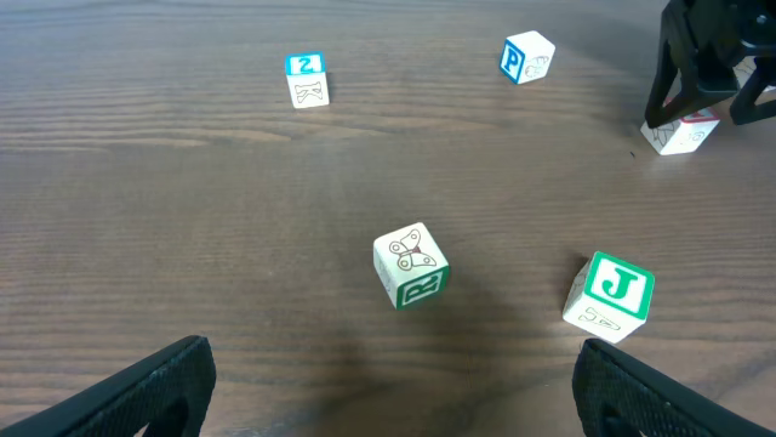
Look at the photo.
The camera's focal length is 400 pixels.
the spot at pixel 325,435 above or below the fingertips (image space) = below
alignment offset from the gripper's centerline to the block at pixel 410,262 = 1.1 centimetres to the right; 3.5 centimetres down
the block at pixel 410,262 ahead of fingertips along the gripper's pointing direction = 9.9 centimetres
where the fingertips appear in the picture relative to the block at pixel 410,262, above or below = below
